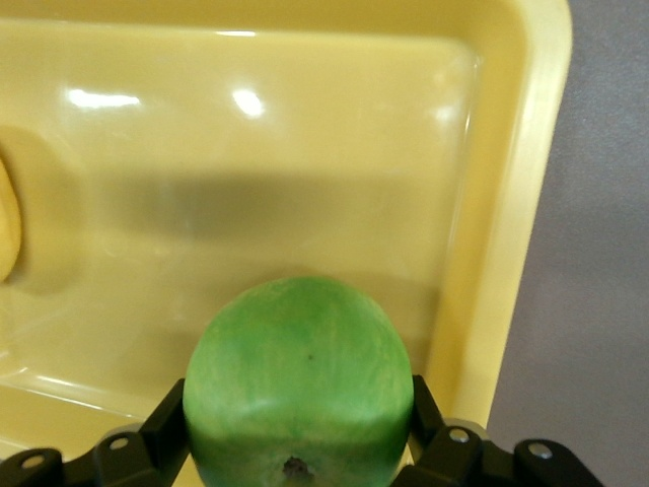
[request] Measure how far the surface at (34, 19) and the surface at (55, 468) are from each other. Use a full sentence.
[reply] The vector from the surface at (34, 19) to the surface at (55, 468) has a length of 20.3 centimetres.
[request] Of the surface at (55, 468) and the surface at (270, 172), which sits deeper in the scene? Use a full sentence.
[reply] From the camera's viewpoint, the farther of the surface at (55, 468) and the surface at (270, 172) is the surface at (270, 172).
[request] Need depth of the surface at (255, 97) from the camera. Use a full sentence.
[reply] Looking through the camera, the surface at (255, 97) is about 17.5 centimetres away.
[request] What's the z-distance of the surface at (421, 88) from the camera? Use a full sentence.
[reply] The surface at (421, 88) is at a depth of 15.8 centimetres.
